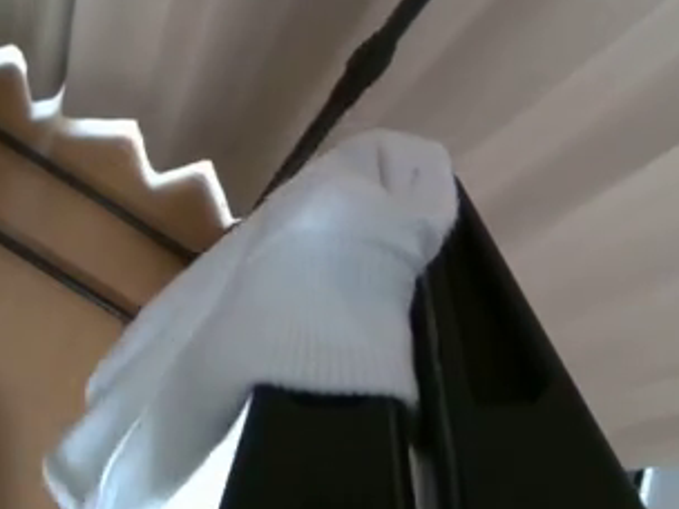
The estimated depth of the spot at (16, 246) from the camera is 129 cm.
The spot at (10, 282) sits 127 cm from the camera.
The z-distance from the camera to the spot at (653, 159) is 87 cm.
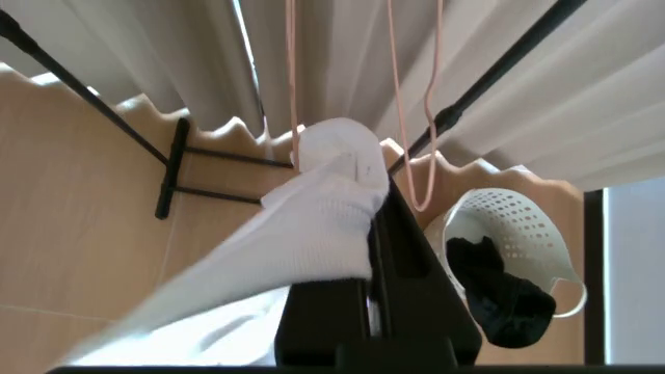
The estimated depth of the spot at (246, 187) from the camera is 135 cm.
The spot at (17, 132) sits 131 cm from the camera.
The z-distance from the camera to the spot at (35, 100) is 135 cm.
